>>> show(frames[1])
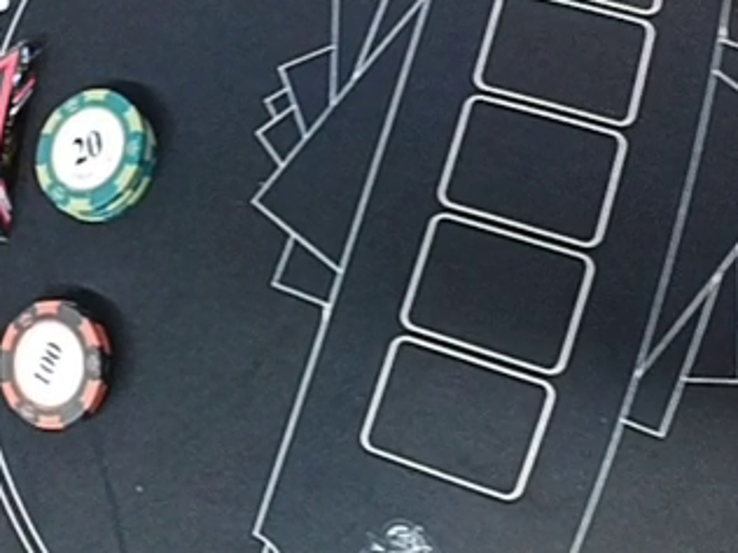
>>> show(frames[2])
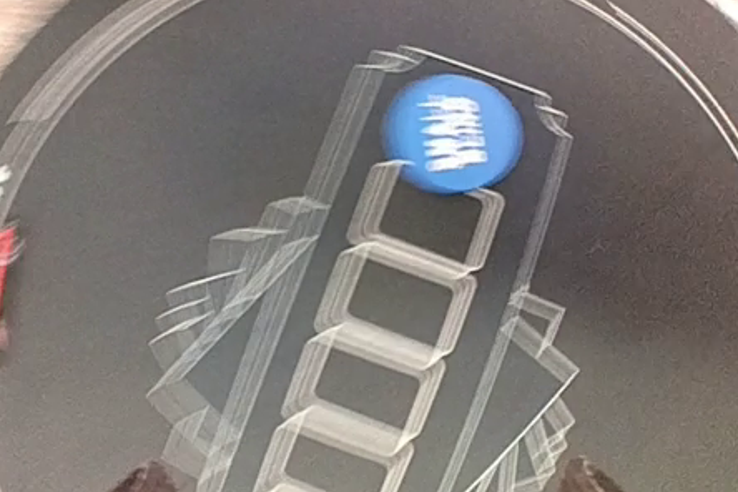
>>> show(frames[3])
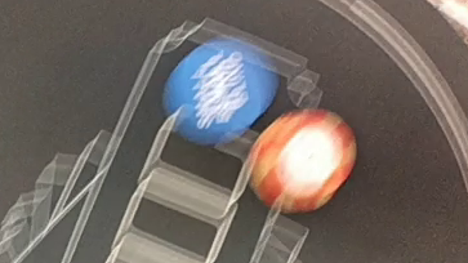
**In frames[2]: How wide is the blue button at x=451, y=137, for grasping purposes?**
0.057 m

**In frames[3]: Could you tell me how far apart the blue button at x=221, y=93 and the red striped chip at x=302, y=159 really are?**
0.053 m

